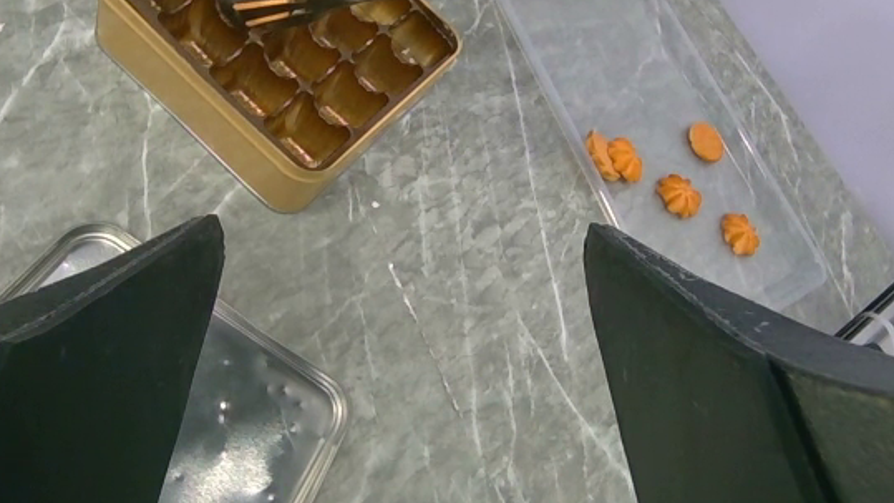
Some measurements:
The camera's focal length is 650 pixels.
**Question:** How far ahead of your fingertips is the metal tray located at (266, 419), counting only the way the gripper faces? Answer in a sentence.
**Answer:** It's 0.032 m.

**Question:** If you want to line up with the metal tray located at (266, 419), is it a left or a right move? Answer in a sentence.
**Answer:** That's left.

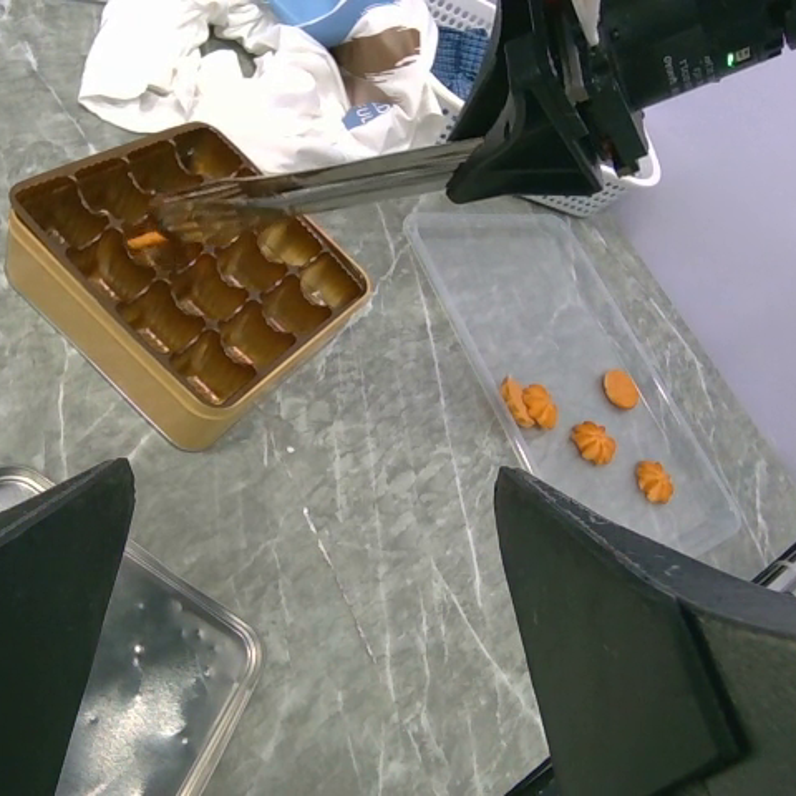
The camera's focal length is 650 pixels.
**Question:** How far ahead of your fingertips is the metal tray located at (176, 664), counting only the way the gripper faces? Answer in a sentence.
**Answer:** It's 0.031 m.

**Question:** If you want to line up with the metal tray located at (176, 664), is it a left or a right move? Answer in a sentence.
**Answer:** That's left.

